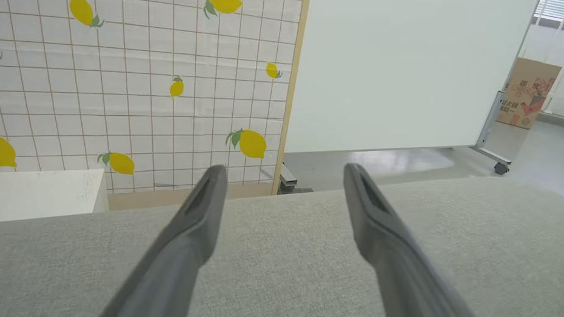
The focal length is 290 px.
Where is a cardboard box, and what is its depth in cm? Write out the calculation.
Location: (528, 92)
Opposite edges: (514, 126), (540, 61)
Size in the image = √((540 - 514)² + (126 - 61)²) = 70 px
Real size ≈ 47.9 cm
Distance = focal length × real size / size in the image = 290 × 47.9 / 70 = 198.4 cm
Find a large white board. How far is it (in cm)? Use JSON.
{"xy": [407, 48], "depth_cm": 110.3}
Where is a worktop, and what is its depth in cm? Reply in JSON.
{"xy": [279, 310], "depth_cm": 19.5}
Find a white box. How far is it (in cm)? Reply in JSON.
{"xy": [31, 194], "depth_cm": 60.4}
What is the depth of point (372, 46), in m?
1.05
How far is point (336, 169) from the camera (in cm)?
122.5
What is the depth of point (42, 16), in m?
0.55
